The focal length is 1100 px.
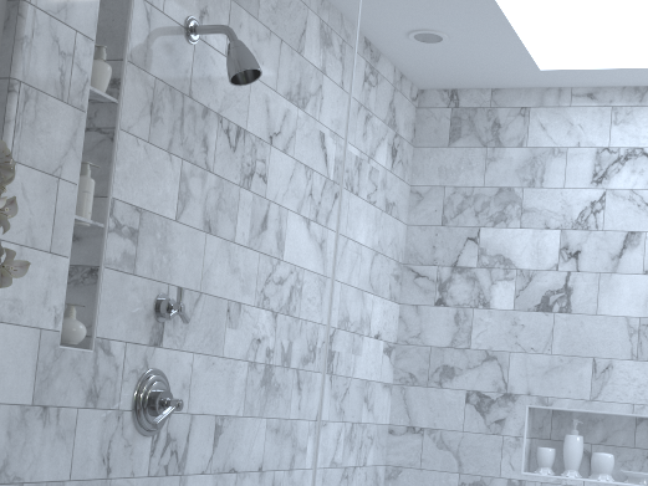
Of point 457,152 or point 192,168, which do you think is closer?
point 192,168

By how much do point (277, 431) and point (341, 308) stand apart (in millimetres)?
929

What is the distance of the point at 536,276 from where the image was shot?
634 centimetres

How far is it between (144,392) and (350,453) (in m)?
1.26

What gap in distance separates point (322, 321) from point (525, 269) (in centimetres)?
129

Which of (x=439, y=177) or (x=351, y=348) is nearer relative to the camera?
(x=351, y=348)

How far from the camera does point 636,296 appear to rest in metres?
6.09

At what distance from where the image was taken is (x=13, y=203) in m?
1.79

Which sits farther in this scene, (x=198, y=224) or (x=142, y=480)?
(x=198, y=224)

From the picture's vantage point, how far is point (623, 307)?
6.08m

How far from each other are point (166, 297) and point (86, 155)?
37.0 inches

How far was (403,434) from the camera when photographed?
6.11 m

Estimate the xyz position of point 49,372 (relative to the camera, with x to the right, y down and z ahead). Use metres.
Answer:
(-1.25, 0.59, 5.08)

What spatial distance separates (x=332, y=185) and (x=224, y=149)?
0.71 metres

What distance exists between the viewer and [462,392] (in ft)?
20.0

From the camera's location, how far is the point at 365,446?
592cm

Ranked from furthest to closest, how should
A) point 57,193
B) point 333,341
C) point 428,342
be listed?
point 428,342 > point 333,341 > point 57,193

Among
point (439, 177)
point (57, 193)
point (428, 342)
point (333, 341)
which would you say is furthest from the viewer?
point (439, 177)

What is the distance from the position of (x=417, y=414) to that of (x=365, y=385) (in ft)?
1.15

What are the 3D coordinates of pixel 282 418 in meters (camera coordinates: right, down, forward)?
(-0.21, 0.88, 5.50)

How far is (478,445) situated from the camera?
5.91 metres

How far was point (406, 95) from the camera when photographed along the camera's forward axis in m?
7.14

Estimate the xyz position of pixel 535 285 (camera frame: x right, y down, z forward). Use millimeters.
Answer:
(1222, 244, 6316)
